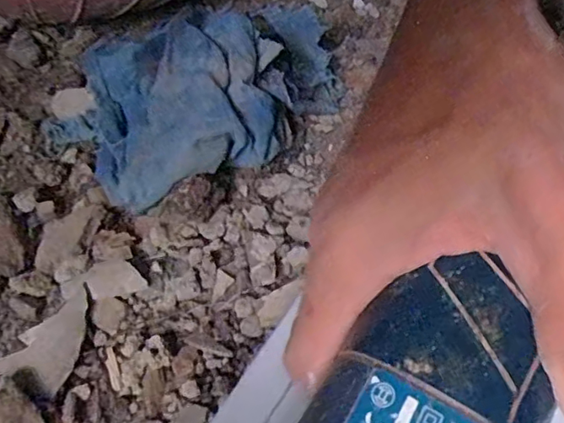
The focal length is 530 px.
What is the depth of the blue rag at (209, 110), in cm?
42.9
